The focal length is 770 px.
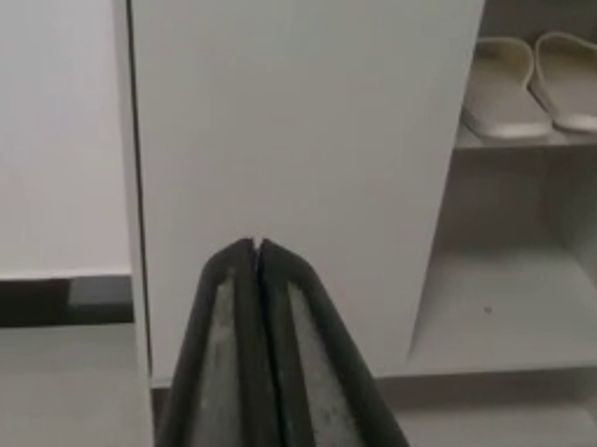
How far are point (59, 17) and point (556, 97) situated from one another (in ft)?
1.444

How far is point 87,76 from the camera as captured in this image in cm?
74.1

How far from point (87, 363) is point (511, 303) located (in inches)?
17.61

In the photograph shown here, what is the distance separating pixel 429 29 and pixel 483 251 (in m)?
0.378

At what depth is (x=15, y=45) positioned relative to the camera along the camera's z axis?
2.335ft

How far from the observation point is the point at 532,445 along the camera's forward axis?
0.791 metres

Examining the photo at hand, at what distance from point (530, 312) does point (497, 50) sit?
250 millimetres

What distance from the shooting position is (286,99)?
1.706ft

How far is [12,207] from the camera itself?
31.30 inches

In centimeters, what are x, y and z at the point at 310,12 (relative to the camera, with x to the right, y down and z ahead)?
(0.4, -12.9, 49.3)

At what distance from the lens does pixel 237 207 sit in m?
0.556

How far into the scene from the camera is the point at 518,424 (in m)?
0.804

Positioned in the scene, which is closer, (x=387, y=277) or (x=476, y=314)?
(x=387, y=277)

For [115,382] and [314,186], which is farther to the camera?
[115,382]

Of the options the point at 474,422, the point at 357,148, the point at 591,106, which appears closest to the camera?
the point at 357,148

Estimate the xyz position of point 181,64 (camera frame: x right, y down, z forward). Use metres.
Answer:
(-0.076, -0.099, 0.489)

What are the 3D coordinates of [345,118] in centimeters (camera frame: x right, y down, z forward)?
(2.9, -7.0, 53.9)

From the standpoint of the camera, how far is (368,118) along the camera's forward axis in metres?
0.543

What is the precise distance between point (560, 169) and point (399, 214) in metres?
0.341

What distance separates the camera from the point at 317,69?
514 mm

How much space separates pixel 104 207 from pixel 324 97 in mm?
374

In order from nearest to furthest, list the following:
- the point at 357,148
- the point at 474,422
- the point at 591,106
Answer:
the point at 357,148, the point at 591,106, the point at 474,422
